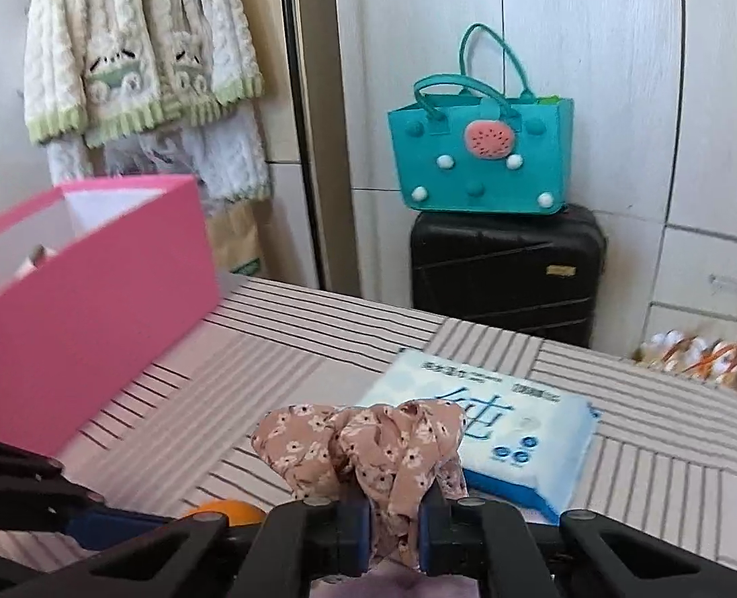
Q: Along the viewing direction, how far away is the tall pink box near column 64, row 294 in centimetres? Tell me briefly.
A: Depth: 25.7 centimeters.
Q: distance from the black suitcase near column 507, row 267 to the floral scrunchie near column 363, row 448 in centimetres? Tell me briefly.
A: 77.8 centimeters
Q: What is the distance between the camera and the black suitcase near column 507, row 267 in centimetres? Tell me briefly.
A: Estimated at 85.6 centimeters.
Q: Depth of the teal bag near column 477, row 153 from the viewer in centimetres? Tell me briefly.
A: It's about 80.6 centimeters away.
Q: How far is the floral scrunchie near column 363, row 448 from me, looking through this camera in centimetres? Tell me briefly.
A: Somewhere near 12.2 centimeters.
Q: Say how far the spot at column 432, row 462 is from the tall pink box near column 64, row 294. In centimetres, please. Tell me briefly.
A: Roughly 24.4 centimeters.
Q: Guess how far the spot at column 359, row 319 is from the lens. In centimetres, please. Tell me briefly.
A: The camera is 36.9 centimeters from the spot at column 359, row 319.
